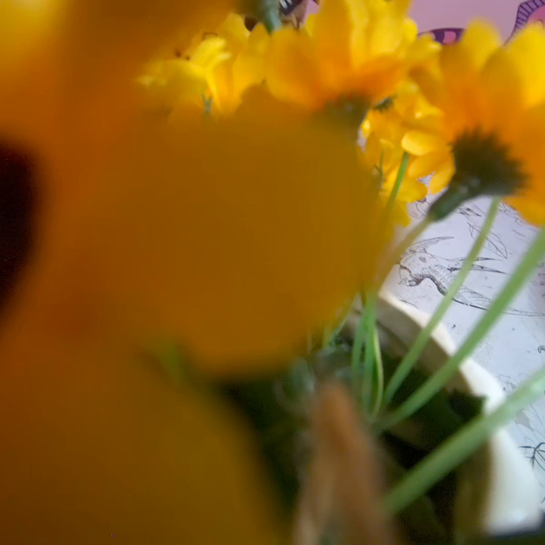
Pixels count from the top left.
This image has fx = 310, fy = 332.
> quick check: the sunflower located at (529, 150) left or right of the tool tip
right
